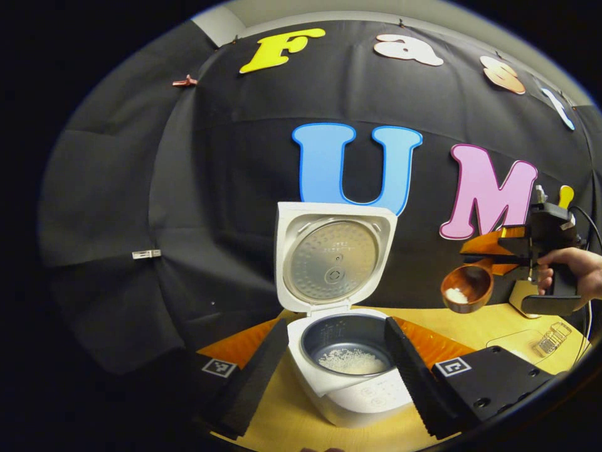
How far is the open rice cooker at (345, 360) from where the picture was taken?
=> The camera sees the open rice cooker at (345, 360) at a depth of 33.7 cm.
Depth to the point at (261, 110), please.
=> The camera is separated from the point at (261, 110) by 48.2 cm.
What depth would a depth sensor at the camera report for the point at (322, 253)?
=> The picture puts the point at (322, 253) at a depth of 34.7 cm.
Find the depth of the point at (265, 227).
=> The camera is separated from the point at (265, 227) by 58.4 cm.
